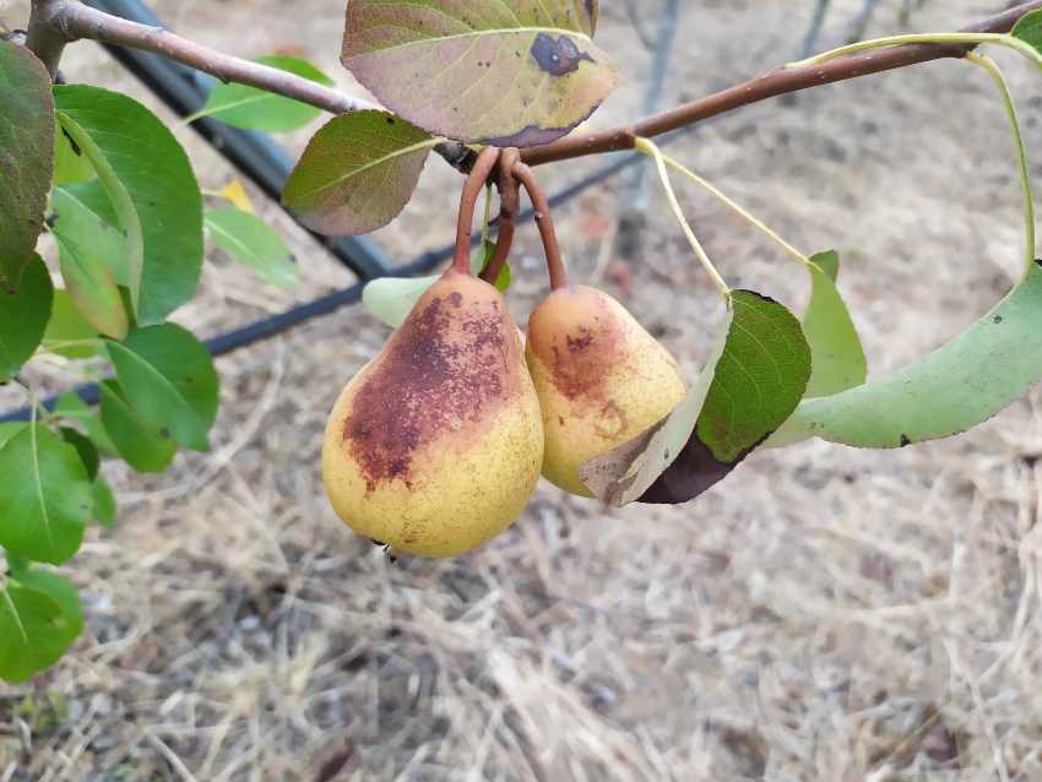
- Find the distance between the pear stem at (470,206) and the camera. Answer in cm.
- 26.4 centimeters
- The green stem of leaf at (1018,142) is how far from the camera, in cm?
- 23.9 centimeters
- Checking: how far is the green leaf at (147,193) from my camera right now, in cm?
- 29.4 centimeters
